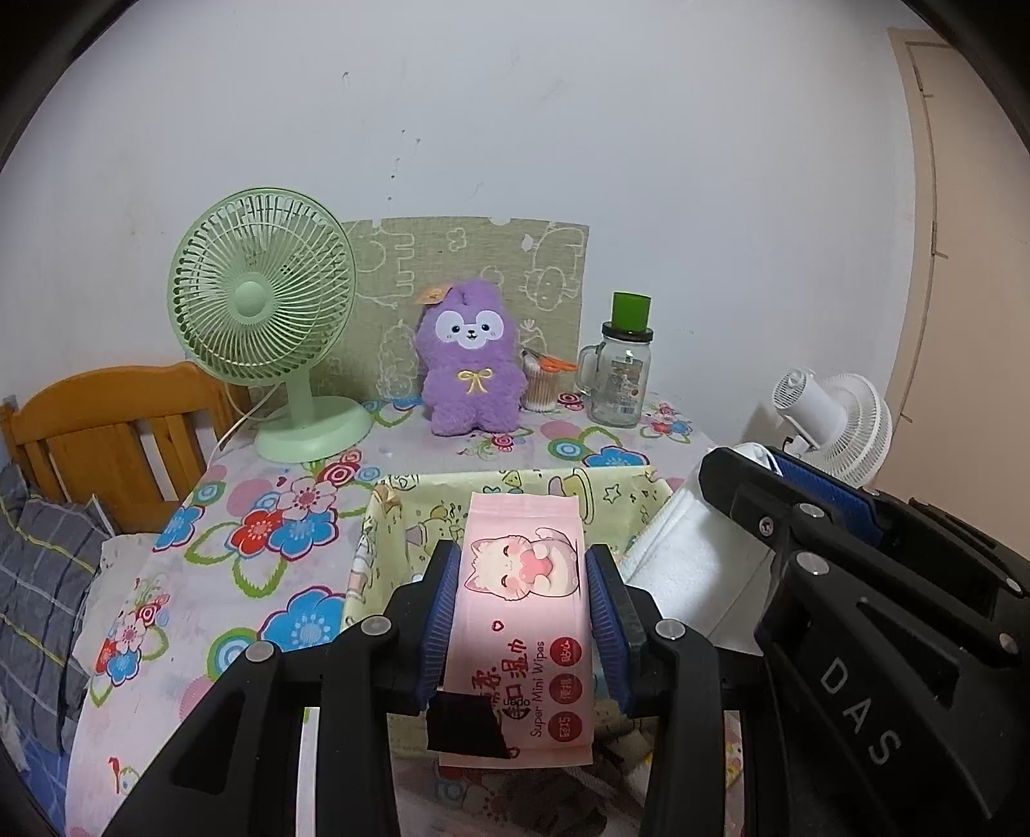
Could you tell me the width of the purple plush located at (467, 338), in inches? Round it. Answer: Around 5 in, I'd say.
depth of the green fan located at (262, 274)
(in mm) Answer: 290 mm, roughly.
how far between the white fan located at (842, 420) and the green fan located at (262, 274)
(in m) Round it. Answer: approx 0.93 m
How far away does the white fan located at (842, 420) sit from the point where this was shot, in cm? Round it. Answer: 59 cm or so.
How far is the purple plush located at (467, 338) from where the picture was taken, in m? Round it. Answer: The depth is 0.49 m.
